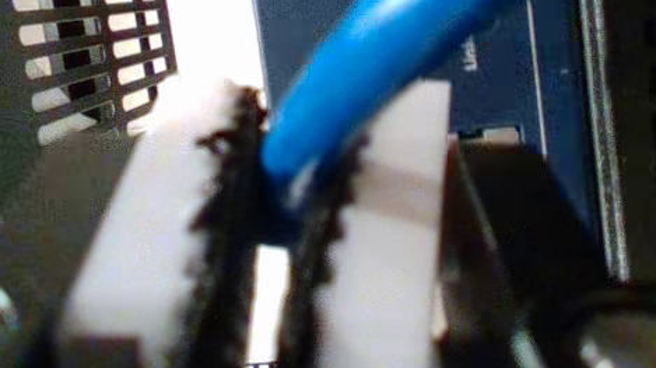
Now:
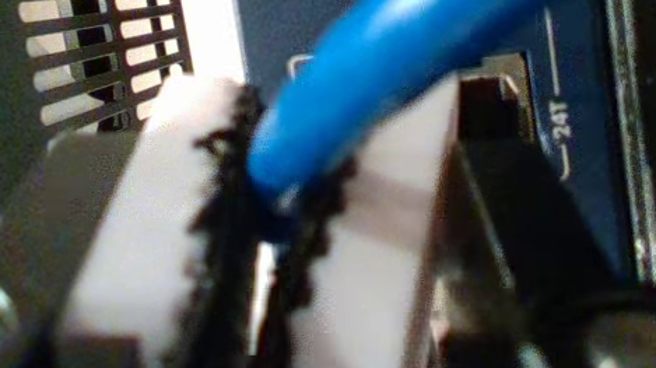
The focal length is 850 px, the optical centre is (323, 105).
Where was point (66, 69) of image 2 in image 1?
[62, 89]
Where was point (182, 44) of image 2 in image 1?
[170, 61]
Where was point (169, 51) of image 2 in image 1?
[157, 69]
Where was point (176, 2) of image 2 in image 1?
[165, 21]
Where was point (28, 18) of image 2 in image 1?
[27, 42]
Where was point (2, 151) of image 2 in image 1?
[0, 171]
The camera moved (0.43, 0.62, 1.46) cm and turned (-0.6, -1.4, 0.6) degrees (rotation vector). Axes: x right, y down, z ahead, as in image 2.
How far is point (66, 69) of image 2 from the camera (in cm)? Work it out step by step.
Same point in image 1: (62, 89)
Lens distortion: small
With the camera's turn undone = (62, 89) rotated by (0.6, 1.4, -0.6) degrees = (84, 83)
Shift in x = 84 - 66 = 18 px
Pixels from centre = 84 - 323 = -239 px
Depth = (focal length * move right - pixels from centre * move ahead) / shift = (850 * 0.43 - (-239) * 1.46) / 18 = (365.5 - (-348.94)) / 18 = 714.44 / 18 = 39.7 cm
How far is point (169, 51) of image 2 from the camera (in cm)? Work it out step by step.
Same point in image 1: (157, 69)
Lens distortion: small
With the camera's turn undone = (157, 69) rotated by (0.6, 1.4, -0.6) degrees = (178, 62)
Shift in y = 62 - 51 = 11 px
Pixels from centre = 62 - 105 = -43 px
Depth = (focal length * move down - pixels from centre * move ahead) / shift = (850 * 0.62 - (-43) * 1.46) / 11 = (527 - (-62.78)) / 11 = 589.78 / 11 = 53.6 cm
